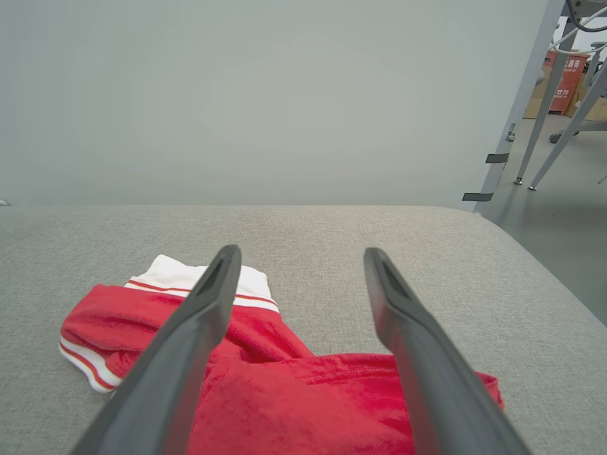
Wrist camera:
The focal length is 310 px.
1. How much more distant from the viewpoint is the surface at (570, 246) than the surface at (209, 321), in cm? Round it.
111 centimetres
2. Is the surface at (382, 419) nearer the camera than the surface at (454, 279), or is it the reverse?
The surface at (382, 419)
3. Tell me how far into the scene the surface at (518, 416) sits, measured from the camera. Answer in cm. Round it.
23 centimetres
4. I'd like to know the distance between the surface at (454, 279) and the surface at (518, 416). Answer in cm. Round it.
15 centimetres
